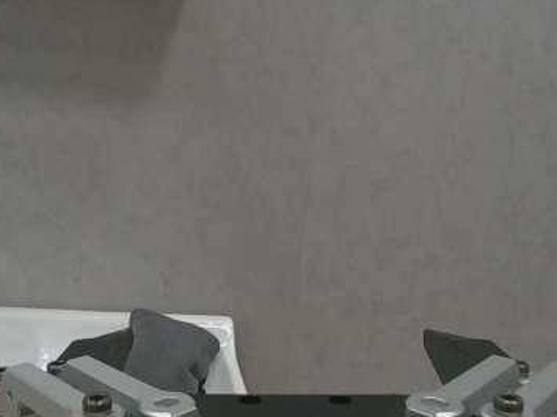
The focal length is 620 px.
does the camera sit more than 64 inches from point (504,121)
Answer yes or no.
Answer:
no
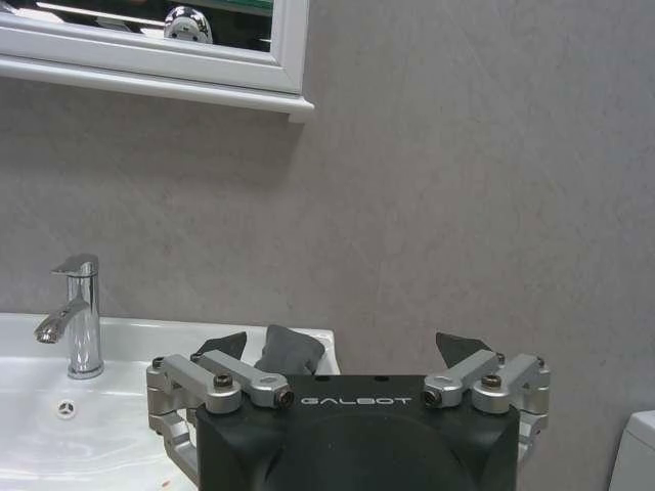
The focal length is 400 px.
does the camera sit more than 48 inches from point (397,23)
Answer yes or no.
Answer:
no
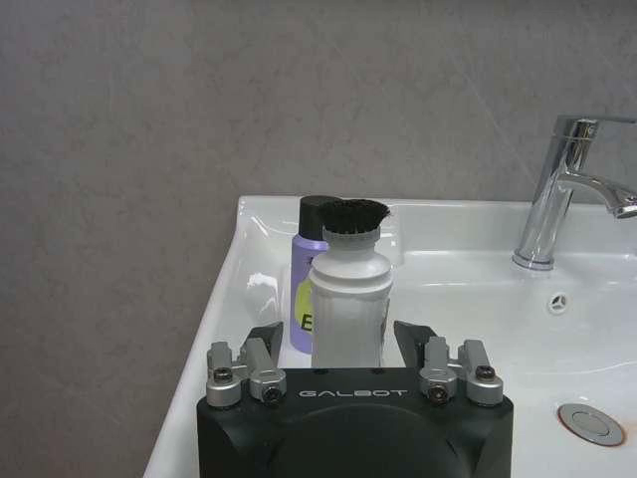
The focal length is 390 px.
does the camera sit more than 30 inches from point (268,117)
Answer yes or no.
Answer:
no
